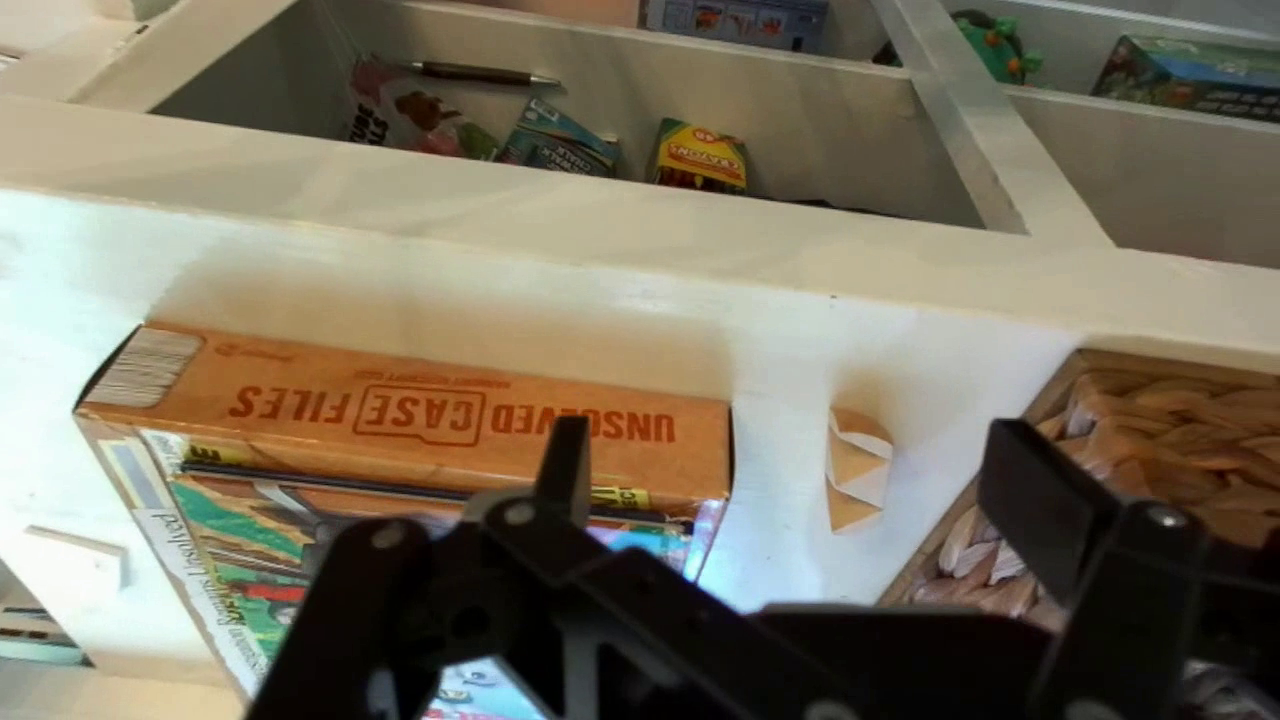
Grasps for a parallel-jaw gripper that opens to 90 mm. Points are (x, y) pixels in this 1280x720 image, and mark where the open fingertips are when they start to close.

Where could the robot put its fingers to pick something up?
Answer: [[802, 463], [904, 459]]

